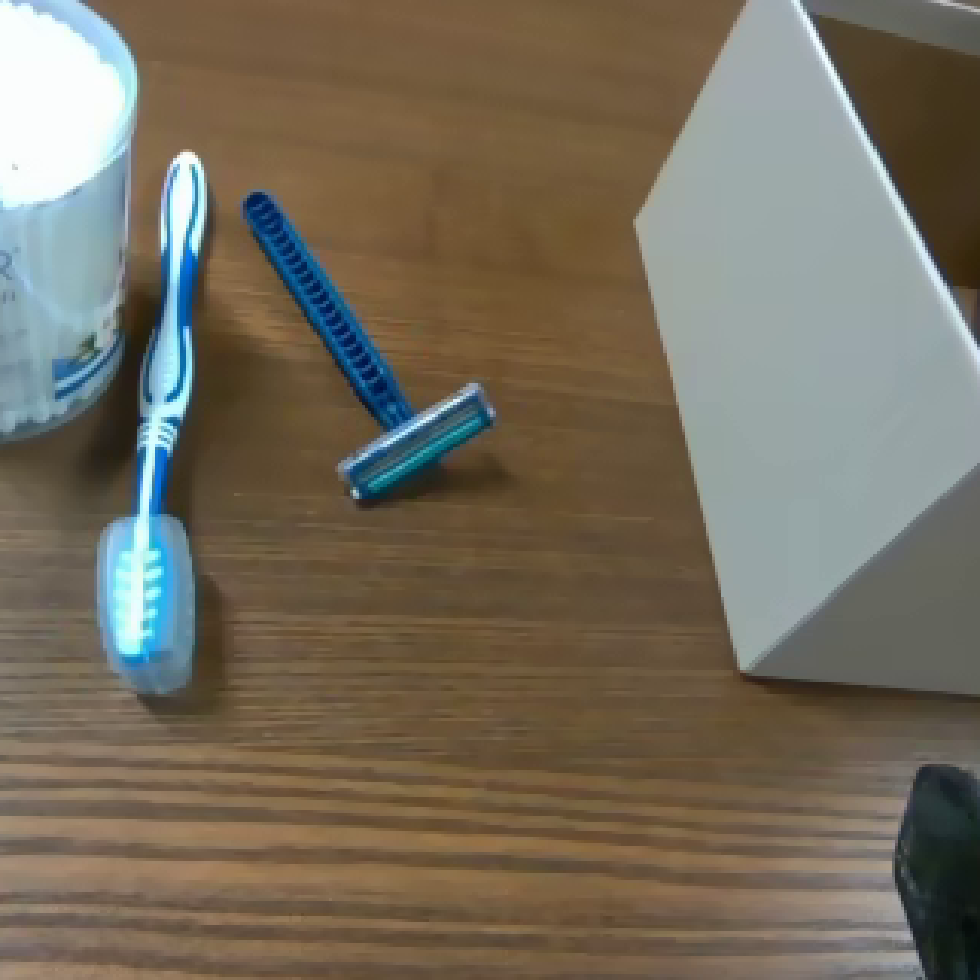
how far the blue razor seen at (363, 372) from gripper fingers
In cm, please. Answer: 20
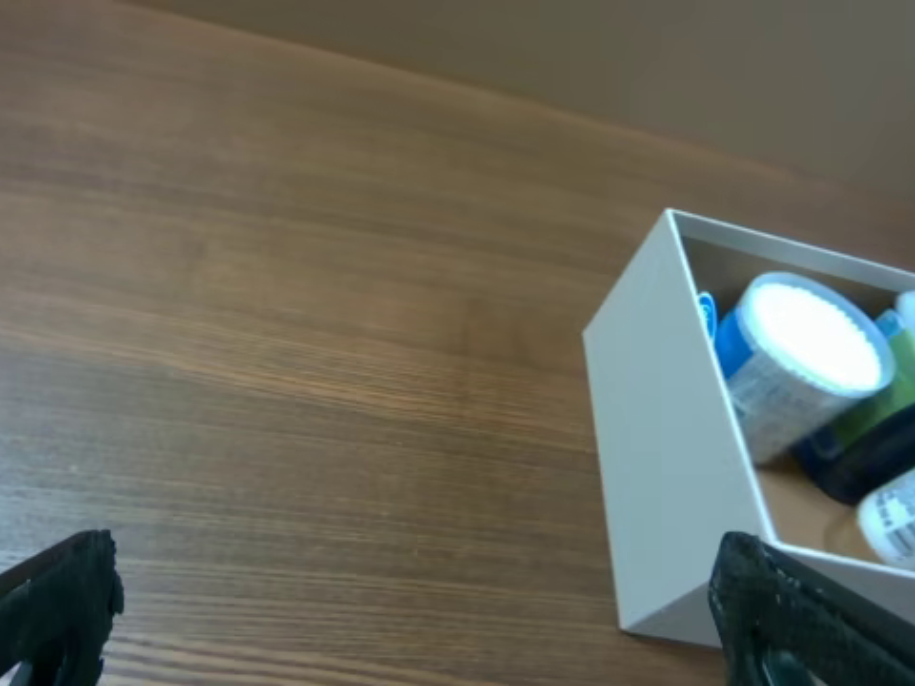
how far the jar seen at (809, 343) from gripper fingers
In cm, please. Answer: 30
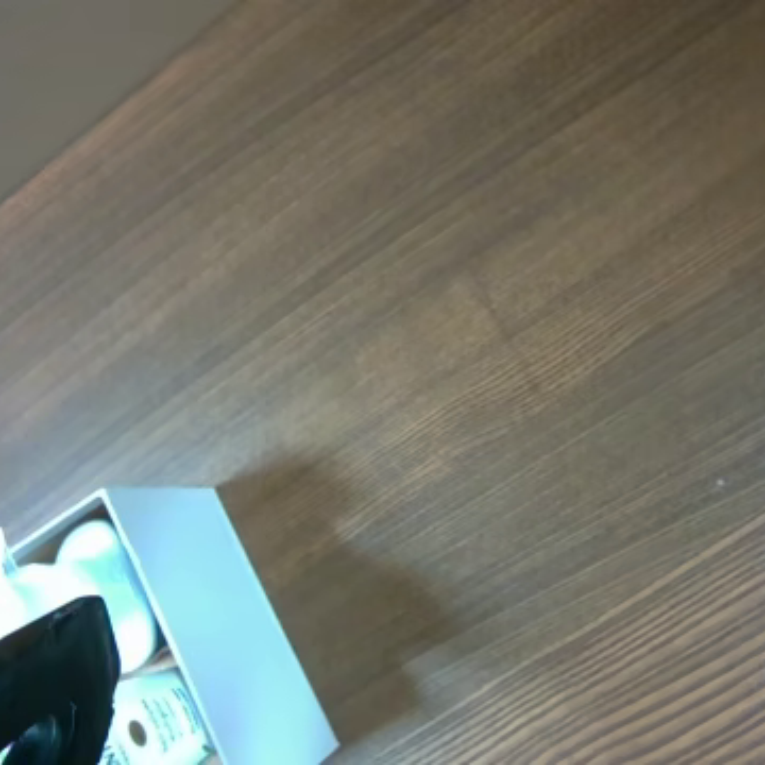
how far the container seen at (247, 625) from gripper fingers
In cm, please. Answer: 36
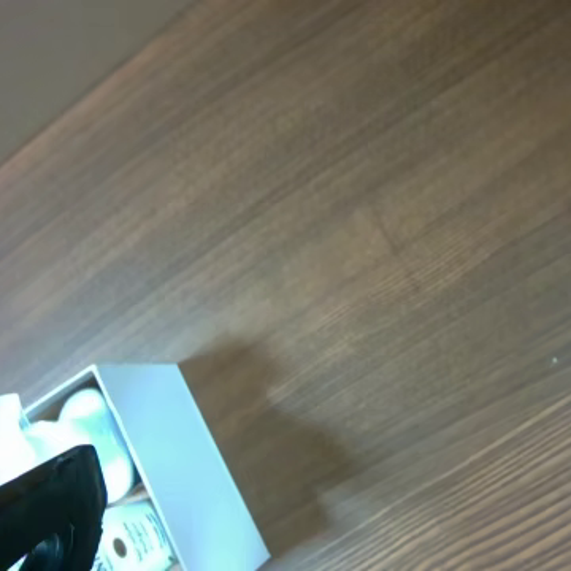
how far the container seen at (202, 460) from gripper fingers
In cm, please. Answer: 36
